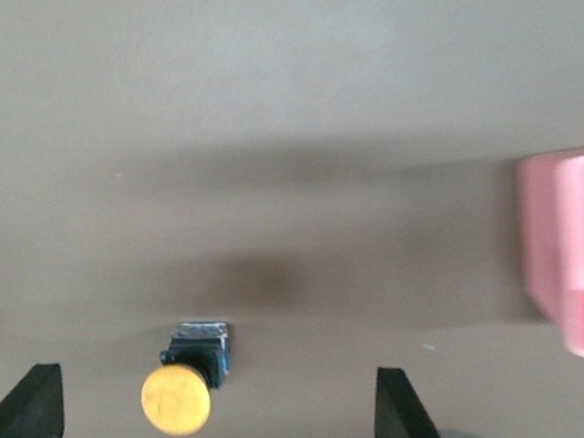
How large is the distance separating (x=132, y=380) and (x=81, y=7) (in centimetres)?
25.4

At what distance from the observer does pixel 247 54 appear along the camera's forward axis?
32.8cm

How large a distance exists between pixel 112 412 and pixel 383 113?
0.918 ft

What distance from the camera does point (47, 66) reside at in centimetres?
32.9

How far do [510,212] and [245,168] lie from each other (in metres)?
0.172

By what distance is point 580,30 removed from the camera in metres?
0.327

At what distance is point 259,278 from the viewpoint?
0.359 meters

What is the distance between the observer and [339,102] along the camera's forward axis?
335 mm

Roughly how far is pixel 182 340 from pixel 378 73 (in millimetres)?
206

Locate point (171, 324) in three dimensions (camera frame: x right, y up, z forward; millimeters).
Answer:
(-83, -72, 366)

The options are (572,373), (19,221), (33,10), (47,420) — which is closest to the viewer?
(47,420)

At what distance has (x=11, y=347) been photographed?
0.369m

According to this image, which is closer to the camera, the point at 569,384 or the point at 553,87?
the point at 553,87

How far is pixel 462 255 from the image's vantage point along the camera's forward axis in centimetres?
35.6

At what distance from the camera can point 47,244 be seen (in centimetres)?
35.4

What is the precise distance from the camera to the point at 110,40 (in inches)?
12.81

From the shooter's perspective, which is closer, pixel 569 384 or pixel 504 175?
pixel 504 175

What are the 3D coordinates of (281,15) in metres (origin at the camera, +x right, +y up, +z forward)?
(-0.007, 0.126, 0.323)

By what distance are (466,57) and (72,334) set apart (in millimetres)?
319

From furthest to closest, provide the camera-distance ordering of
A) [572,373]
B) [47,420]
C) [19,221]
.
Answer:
[572,373] > [19,221] > [47,420]

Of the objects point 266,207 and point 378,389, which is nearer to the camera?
point 378,389

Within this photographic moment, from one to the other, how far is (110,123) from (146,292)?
11.6 cm

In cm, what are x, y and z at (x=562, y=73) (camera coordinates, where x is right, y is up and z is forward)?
(16.6, 9.0, 33.2)
